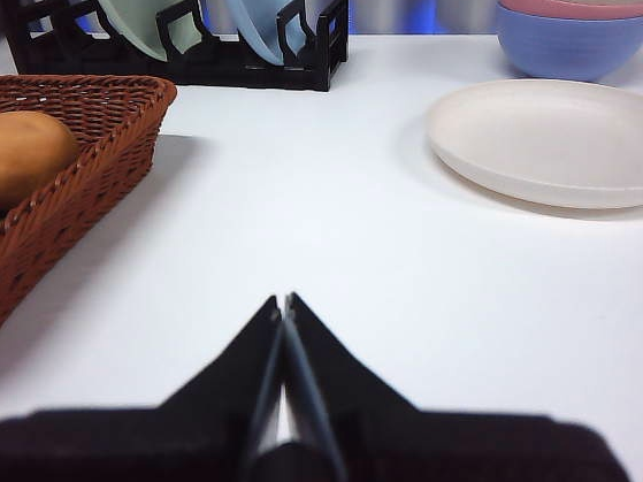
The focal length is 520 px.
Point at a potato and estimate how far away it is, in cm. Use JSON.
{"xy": [5, 155], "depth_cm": 32.0}
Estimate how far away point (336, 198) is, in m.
0.377
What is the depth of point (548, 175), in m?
0.378
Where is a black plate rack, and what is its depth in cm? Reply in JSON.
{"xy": [66, 50], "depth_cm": 62.7}
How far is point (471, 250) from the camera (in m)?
0.318
